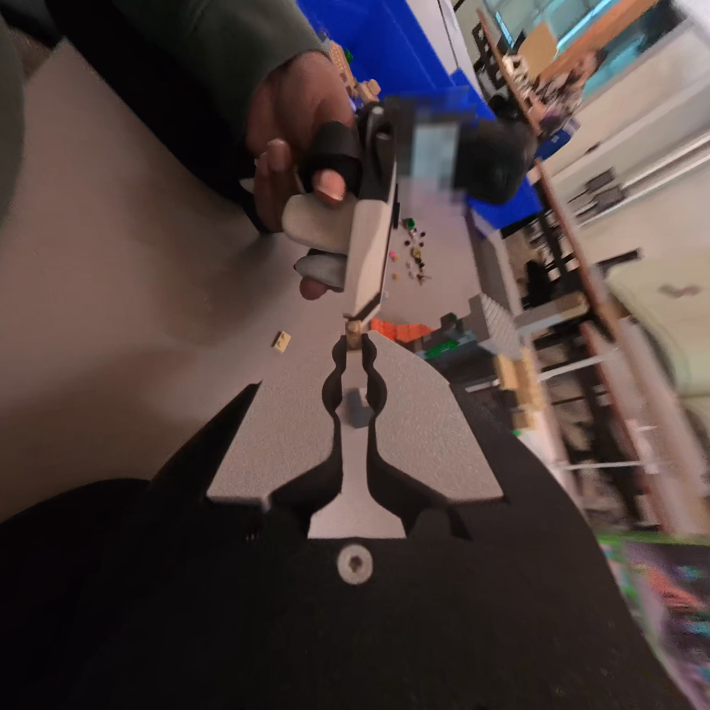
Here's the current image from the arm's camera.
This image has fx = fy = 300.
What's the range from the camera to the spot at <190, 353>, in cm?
18.3cm
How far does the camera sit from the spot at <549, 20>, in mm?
4389mm
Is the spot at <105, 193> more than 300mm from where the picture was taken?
no
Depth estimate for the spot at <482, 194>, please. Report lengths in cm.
20.9cm
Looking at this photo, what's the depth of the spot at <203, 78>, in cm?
20.6cm
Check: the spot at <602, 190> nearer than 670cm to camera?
yes
